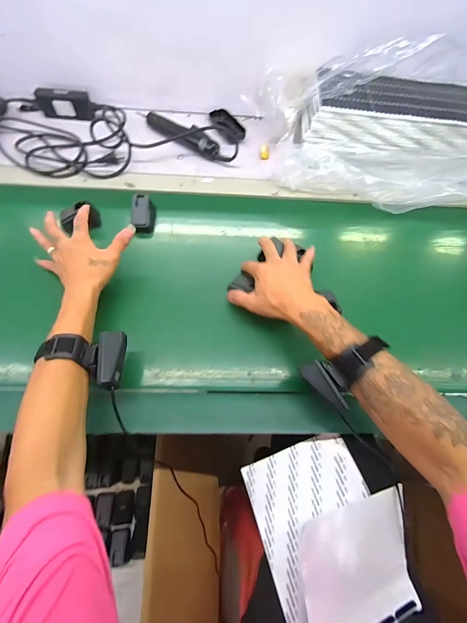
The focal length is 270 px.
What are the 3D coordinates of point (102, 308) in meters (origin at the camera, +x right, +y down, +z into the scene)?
(-0.271, -0.007, 0.551)

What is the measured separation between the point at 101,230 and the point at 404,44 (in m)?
0.640

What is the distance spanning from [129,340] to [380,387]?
0.510 meters

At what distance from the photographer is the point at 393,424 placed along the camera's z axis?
11.75 inches

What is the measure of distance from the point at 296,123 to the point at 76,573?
76.6 centimetres

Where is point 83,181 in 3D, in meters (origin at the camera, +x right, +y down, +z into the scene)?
(-0.311, -0.269, 0.547)

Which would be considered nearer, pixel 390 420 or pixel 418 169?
pixel 390 420

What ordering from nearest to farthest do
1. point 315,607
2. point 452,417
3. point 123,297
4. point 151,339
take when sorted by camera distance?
point 452,417 → point 315,607 → point 123,297 → point 151,339

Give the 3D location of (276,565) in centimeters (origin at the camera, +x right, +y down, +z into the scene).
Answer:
(5.9, 34.6, 36.9)

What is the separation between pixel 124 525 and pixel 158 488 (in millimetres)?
147

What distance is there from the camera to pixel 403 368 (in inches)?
12.01

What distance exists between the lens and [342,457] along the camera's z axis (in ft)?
1.273

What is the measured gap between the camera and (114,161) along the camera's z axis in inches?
22.19

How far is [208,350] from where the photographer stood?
70.8 centimetres

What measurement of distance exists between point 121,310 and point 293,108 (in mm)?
578

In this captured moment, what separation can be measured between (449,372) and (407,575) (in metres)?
0.290

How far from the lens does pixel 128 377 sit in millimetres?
406

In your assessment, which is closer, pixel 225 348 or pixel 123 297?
pixel 123 297

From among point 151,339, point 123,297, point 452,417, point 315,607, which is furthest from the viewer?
point 151,339

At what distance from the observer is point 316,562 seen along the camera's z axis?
344mm

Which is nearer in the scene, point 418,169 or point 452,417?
point 452,417

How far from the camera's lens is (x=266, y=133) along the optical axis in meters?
0.619

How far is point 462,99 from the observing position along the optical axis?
1.967ft
